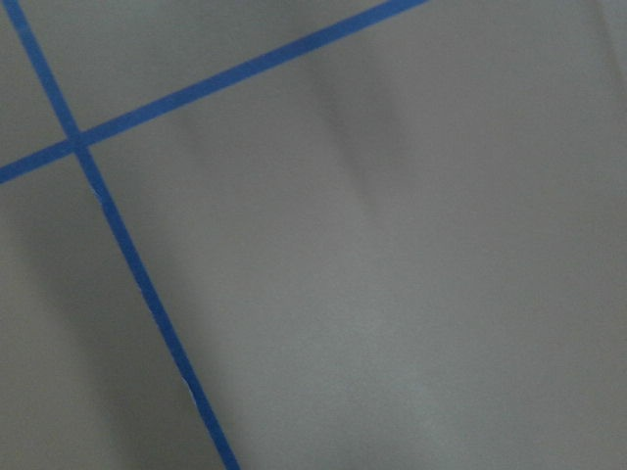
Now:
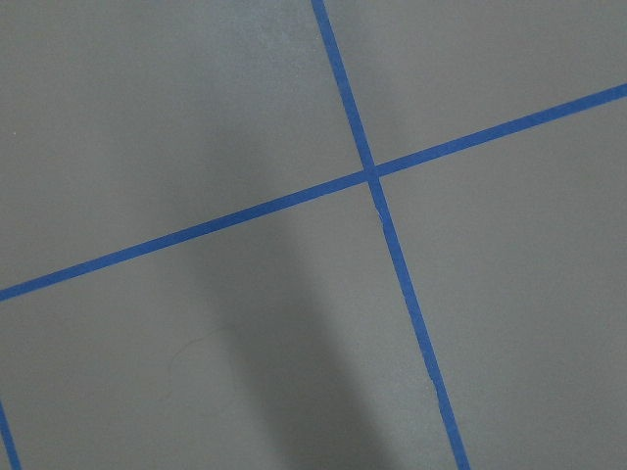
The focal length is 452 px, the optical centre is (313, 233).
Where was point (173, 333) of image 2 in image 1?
out of view
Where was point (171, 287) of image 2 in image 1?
out of view
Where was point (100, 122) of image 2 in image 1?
out of view
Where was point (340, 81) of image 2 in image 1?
out of view
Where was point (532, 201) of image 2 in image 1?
[226, 140]
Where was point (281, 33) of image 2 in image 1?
out of view
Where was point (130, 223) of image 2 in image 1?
out of view
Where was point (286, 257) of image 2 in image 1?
out of view
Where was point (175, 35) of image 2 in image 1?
out of view
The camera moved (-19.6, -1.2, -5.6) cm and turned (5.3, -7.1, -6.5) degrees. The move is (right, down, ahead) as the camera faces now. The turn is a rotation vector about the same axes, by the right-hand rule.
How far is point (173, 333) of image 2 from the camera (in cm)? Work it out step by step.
In image 1: out of view, so can't triangulate
Depth: about 41.2 cm
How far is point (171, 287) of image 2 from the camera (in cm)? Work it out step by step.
In image 1: out of view, so can't triangulate
Depth: about 41.0 cm
